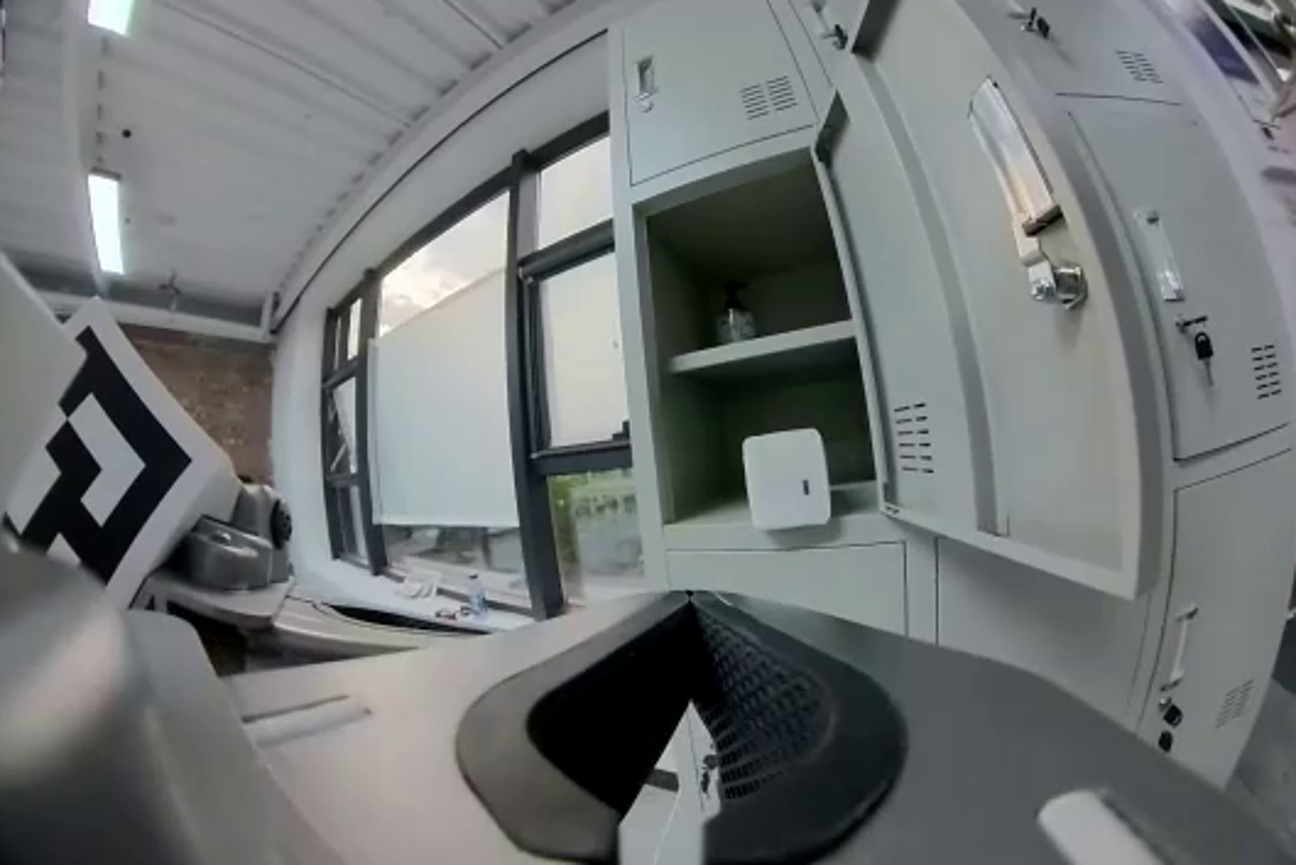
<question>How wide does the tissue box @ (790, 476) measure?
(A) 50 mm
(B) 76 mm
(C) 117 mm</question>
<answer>(B)</answer>
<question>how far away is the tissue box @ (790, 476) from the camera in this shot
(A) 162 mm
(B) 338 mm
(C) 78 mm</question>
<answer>(B)</answer>
